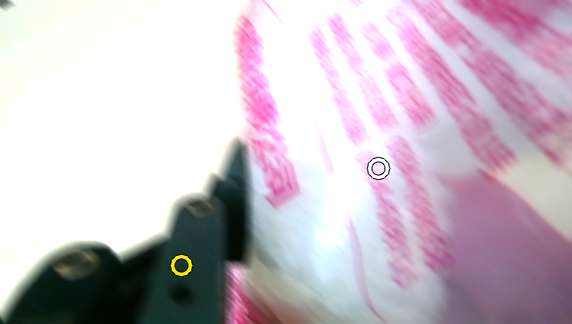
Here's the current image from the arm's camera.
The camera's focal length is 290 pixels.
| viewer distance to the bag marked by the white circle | 69 millimetres. |
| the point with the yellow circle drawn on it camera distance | 56 millimetres. |
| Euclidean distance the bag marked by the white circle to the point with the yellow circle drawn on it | 48 millimetres. |
